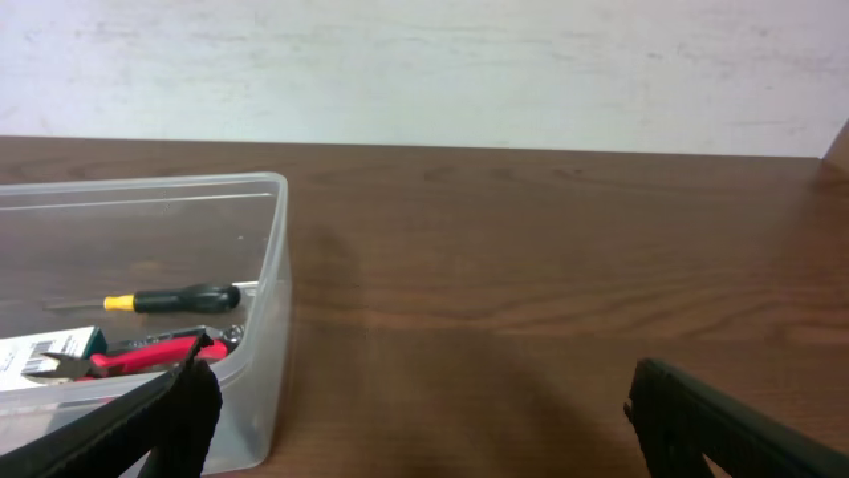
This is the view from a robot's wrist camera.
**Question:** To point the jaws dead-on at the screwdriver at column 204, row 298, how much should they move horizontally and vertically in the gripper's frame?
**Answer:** Left by 6.5 inches; down by 4.2 inches.

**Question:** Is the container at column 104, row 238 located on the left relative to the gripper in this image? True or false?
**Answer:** True.

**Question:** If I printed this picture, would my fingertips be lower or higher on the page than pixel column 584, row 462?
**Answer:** Higher.

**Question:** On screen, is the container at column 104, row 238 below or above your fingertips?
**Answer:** Above.

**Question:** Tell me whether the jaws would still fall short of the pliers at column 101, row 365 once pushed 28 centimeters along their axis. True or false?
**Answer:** False.

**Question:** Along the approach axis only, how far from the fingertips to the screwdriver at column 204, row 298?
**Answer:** 8.1 inches.

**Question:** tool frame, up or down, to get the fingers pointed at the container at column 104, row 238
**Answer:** Down.

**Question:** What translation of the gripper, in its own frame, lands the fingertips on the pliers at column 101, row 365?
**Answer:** Left by 7.3 inches; down by 3.9 inches; forward by 4.8 inches.

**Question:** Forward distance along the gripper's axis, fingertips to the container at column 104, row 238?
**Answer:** 8.6 inches.

